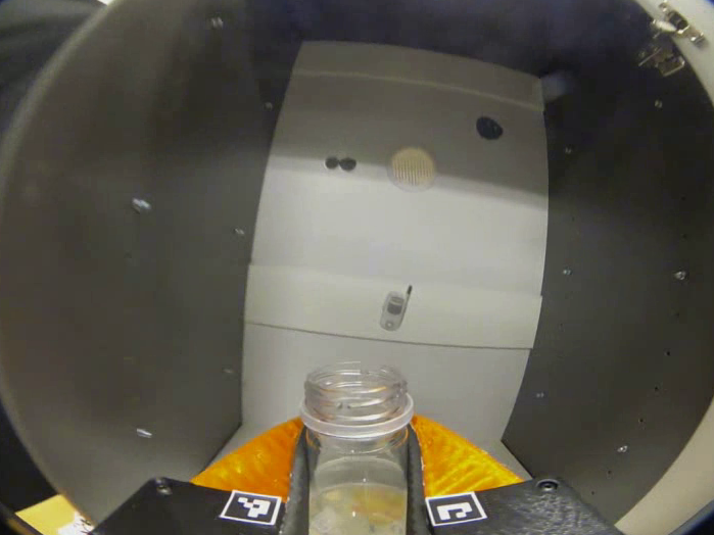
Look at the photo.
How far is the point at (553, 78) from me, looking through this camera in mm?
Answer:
Maybe 320 mm.
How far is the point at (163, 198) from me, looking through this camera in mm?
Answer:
Maybe 179 mm.
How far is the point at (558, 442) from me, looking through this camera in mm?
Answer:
Maybe 247 mm.
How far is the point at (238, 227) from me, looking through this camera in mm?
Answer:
Maybe 307 mm.
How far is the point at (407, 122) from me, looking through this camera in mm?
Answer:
Maybe 359 mm.
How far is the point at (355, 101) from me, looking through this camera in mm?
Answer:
Maybe 360 mm.
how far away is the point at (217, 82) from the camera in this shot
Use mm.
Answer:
I'd say 197 mm.
